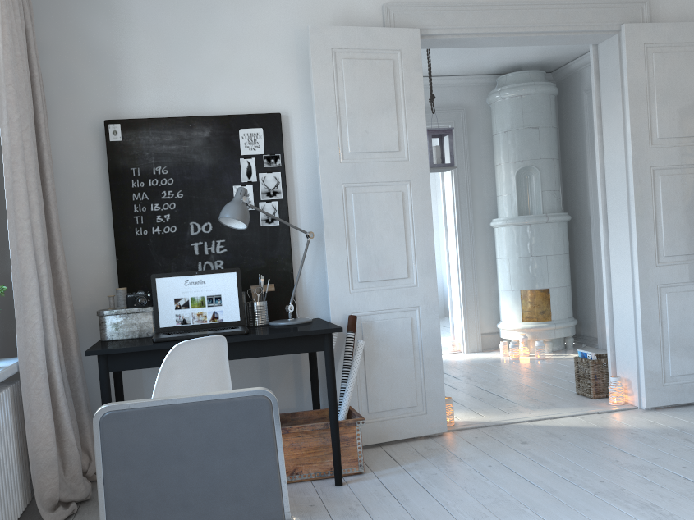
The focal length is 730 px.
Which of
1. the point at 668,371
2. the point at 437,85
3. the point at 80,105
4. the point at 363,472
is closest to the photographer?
the point at 363,472

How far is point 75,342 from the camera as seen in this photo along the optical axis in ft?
11.7

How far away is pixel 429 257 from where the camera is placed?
13.8 ft

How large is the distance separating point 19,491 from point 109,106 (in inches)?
80.4

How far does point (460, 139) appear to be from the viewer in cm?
749

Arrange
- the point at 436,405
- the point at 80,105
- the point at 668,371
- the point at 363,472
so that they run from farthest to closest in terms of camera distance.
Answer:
the point at 668,371 > the point at 436,405 > the point at 80,105 > the point at 363,472

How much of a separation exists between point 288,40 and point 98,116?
113cm

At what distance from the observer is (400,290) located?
13.6 ft

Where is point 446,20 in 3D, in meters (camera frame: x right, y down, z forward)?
(0.57, -1.38, 4.29)

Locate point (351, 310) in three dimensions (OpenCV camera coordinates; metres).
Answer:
(0.02, 0.28, 4.03)

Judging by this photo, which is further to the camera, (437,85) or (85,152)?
(437,85)

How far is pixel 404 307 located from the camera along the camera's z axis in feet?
13.6

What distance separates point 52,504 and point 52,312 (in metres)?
0.87

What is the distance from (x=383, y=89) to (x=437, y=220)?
765cm

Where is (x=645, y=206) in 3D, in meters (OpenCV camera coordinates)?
(1.81, -0.32, 4.49)

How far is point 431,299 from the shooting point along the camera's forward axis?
4.21 metres

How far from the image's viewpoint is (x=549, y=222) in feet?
23.1

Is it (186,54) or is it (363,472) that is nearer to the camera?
(363,472)

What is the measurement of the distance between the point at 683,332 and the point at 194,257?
3.00 m

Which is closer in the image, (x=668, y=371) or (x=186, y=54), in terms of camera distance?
(x=186, y=54)

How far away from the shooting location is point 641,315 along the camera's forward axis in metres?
4.48

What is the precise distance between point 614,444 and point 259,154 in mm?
2447

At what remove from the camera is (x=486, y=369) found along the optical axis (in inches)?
252
